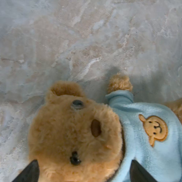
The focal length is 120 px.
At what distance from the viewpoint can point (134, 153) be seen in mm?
138

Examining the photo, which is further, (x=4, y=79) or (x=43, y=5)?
(x=43, y=5)

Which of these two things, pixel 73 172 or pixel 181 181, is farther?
pixel 181 181

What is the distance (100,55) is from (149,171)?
20.1 centimetres

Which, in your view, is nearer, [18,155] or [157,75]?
[18,155]

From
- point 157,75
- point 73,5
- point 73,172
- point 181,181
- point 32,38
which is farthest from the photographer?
point 157,75

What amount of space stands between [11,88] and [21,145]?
0.09m

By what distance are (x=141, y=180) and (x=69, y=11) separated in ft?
0.93

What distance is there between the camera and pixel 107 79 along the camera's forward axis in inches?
9.97

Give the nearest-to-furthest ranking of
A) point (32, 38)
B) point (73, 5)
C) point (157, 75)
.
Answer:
point (32, 38)
point (73, 5)
point (157, 75)

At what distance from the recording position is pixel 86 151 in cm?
11.9

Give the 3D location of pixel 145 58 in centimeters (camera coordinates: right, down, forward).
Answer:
(12.5, -6.9, 29.5)

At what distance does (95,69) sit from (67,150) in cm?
16.5

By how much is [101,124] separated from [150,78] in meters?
0.22

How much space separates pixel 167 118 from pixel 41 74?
203 mm

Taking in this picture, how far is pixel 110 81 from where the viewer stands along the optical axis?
0.24 metres

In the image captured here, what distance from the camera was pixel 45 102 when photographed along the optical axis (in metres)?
0.21

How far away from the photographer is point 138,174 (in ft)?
0.26

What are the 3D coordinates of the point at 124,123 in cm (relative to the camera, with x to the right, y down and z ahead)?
(4.0, 3.8, 15.2)

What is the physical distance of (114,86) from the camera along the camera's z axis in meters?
0.23

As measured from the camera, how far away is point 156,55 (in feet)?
1.01

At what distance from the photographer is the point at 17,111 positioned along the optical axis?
0.19m

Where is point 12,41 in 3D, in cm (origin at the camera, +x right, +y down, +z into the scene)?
(-13.7, -8.0, 20.8)
